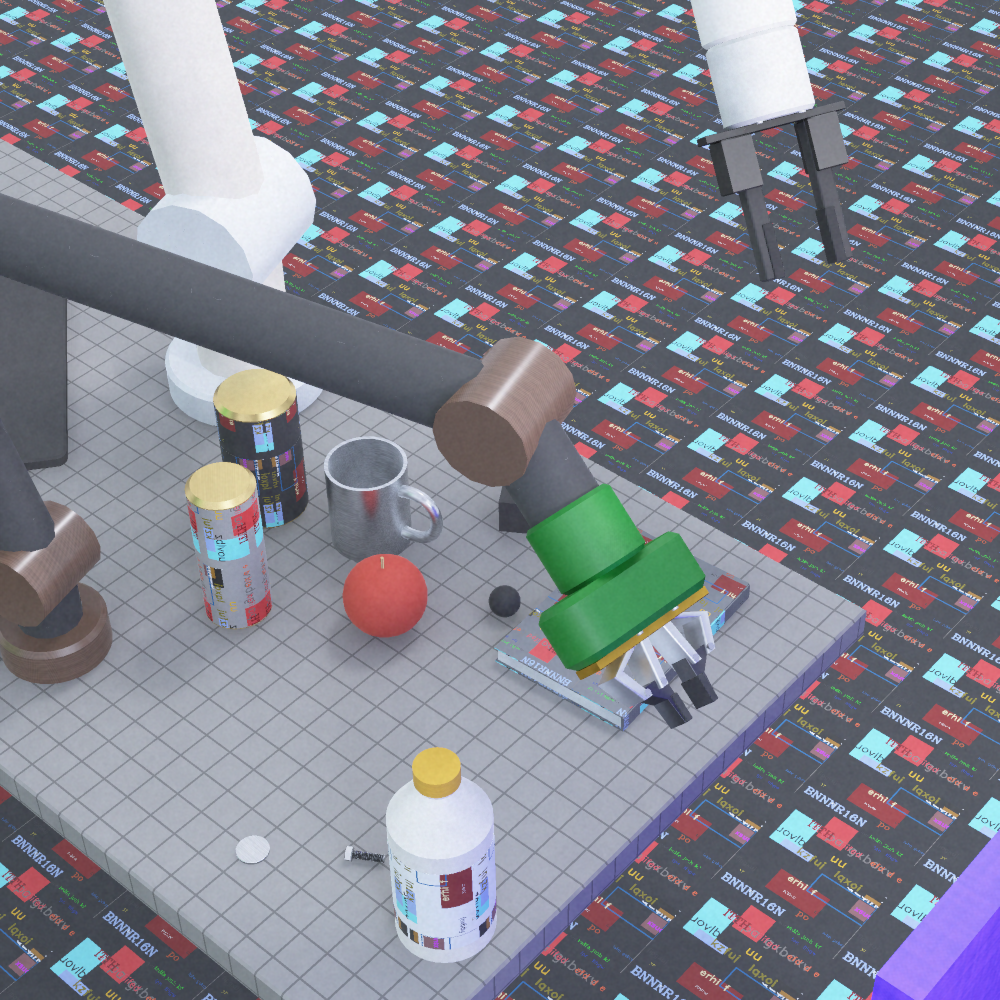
The distance between the lens and the ball at (504, 601) is 1.47 meters.
The distance between the lens and the mug at (376, 508) is 1.50 meters.
The distance between the lens and the can at (229, 544) is 1.42 meters.
